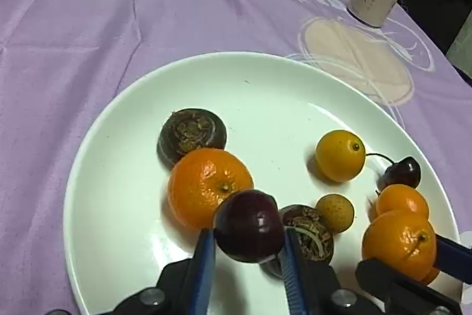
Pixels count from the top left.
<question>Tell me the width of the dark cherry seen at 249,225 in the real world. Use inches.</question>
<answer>around 1.0 inches</answer>
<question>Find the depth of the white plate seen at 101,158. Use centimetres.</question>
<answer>around 15.8 centimetres</answer>
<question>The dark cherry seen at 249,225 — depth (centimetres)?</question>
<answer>around 11.0 centimetres</answer>
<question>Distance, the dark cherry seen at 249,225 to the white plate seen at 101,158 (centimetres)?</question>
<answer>around 9.5 centimetres</answer>
